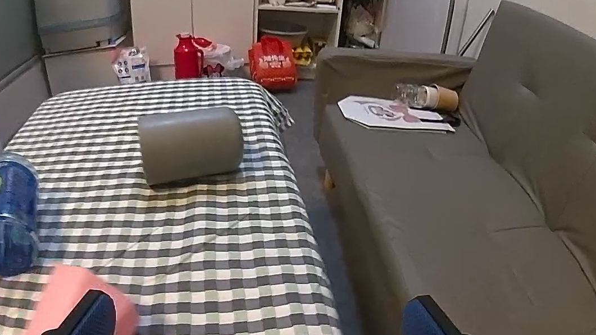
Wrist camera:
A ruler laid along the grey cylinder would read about 0.10m.
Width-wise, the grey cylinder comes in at 0.07m.
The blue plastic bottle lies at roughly 0.22m from the camera.
